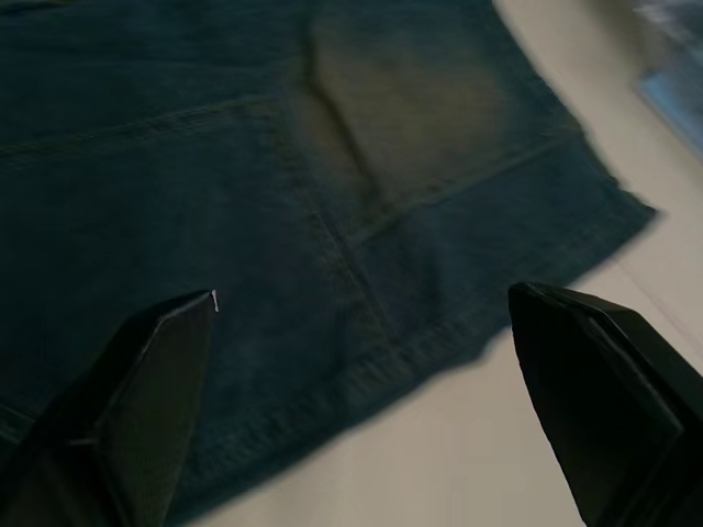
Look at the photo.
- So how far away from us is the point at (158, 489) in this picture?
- 71 mm from the camera.
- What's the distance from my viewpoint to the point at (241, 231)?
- 246 mm.
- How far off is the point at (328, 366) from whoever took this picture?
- Close to 231 mm.
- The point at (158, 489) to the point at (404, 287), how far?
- ~202 mm
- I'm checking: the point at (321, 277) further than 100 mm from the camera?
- yes
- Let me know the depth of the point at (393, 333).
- Its depth is about 248 mm.
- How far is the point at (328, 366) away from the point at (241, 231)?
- Somewhere around 91 mm.
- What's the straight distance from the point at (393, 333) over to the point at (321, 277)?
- I'd say 53 mm.
